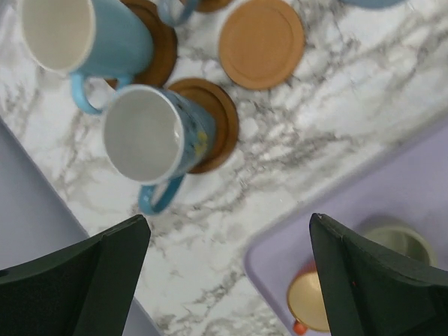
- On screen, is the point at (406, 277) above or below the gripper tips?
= below
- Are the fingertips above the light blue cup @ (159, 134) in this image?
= nope
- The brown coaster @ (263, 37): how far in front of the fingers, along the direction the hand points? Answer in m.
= 0.224
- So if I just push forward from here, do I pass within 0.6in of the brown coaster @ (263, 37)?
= nope
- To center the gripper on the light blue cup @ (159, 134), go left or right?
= left
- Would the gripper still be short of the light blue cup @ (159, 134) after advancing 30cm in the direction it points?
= nope
